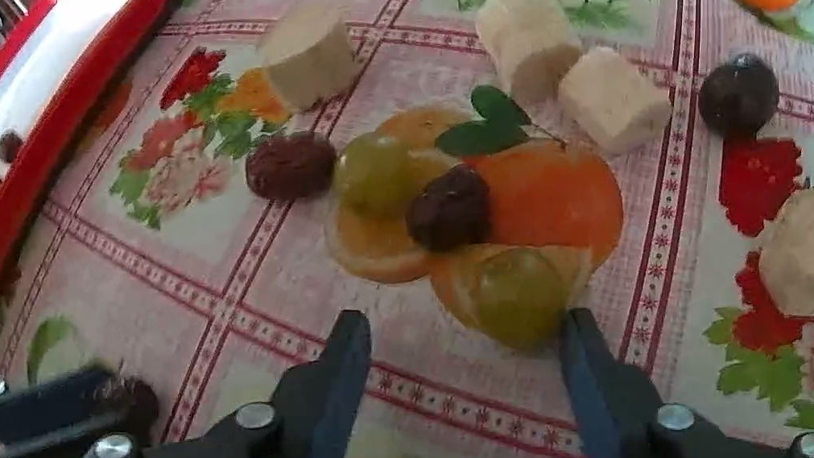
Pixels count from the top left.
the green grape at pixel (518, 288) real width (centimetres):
2.3
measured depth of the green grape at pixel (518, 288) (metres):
0.120
